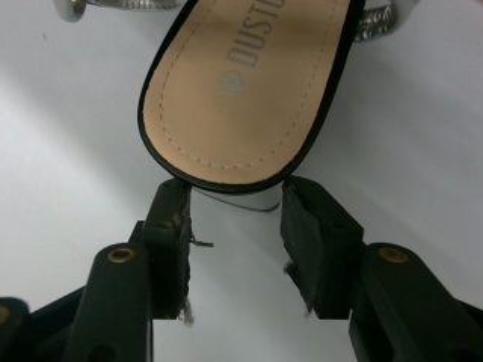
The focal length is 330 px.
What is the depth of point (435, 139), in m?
0.145
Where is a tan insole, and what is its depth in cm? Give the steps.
Location: (237, 85)
Endpoints: (163, 54), (319, 104)
Apparent size = √((319 − 163)² + (104 − 54)²) = 164 px
Actual size ≈ 4.4 cm
Depth = focal length × actual size / apparent size = 330 × 4.4 / 164 = 8.9 cm
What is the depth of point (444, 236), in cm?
14.1
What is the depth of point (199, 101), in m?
0.086
